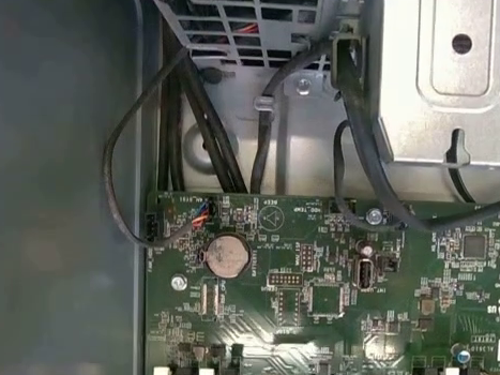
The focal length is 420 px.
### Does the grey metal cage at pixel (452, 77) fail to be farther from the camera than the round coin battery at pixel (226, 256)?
Yes.

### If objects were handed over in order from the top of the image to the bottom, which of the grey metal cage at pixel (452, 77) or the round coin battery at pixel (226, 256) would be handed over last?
The round coin battery.

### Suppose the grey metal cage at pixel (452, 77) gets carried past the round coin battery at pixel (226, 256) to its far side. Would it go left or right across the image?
Left.

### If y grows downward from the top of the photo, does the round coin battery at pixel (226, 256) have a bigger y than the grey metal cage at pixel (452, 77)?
Yes.

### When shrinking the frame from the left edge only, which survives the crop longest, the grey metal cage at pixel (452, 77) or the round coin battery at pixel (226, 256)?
The grey metal cage.

